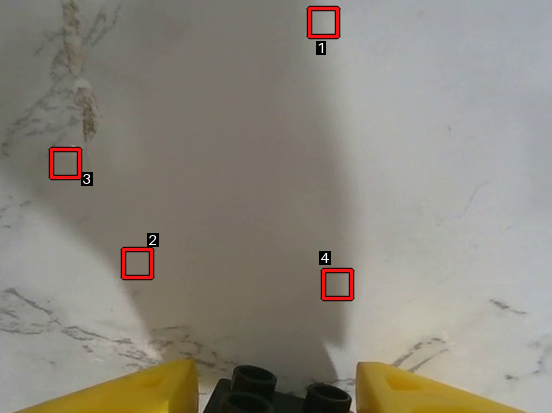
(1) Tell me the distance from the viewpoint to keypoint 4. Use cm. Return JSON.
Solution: {"value_cm": 9.7}
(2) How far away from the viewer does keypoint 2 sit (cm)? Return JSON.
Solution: {"value_cm": 10.2}
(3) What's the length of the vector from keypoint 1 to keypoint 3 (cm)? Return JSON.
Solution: {"value_cm": 6.6}
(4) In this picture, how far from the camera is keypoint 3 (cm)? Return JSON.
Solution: {"value_cm": 10.1}
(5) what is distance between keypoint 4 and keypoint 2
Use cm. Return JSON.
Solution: {"value_cm": 4.6}
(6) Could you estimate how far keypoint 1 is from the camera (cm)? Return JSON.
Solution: {"value_cm": 9.3}
